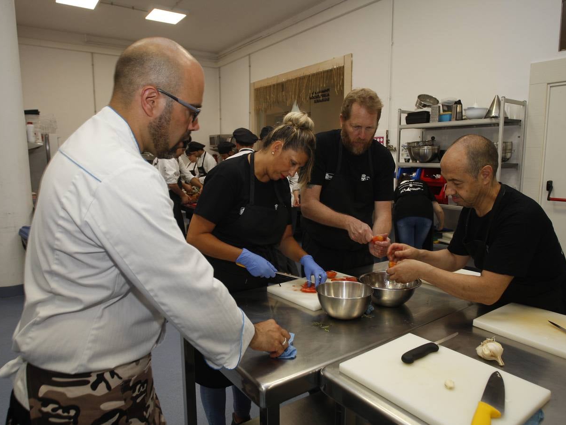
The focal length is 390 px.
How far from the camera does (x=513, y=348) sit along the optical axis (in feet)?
4.32

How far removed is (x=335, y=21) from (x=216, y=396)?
19.5 feet

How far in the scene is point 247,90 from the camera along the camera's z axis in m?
8.66

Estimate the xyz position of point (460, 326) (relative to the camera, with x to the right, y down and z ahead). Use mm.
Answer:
(677, 435, 1489)

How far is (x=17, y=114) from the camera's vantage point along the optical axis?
167 inches

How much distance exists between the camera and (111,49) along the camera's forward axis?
8.48 meters

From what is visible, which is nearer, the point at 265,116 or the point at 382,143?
the point at 382,143

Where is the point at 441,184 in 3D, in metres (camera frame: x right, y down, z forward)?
(1.80, -0.31, 4.43)

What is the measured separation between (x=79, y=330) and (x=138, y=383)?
25cm

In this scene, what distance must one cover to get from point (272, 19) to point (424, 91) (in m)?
3.51

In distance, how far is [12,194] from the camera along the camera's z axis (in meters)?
4.28

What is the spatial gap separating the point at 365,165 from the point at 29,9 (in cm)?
706

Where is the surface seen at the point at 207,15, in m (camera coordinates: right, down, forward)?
(-1.32, -3.42, 6.89)

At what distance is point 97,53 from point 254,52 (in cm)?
332

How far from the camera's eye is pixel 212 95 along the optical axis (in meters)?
9.81

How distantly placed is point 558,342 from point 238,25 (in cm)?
754

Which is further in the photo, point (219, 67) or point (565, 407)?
point (219, 67)

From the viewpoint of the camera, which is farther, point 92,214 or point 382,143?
point 382,143

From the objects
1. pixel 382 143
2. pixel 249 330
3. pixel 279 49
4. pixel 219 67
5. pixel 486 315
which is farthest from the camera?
pixel 219 67

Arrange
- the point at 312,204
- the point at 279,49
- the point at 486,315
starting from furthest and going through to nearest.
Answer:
the point at 279,49 > the point at 312,204 > the point at 486,315

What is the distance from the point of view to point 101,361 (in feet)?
3.37

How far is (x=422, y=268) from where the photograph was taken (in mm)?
1628

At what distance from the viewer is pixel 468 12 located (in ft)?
14.5
